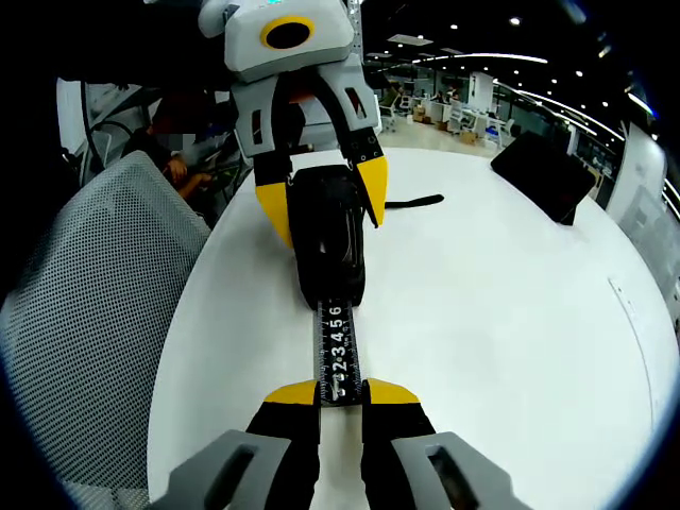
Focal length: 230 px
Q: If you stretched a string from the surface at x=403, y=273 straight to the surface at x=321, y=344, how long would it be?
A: About 3.7 inches
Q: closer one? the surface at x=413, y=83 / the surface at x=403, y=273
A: The surface at x=403, y=273
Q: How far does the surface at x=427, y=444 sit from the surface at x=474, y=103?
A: About 218.9 inches
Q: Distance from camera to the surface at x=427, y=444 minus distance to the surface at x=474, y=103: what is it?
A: About -124.9 inches
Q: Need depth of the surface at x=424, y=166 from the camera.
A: About 13.9 inches
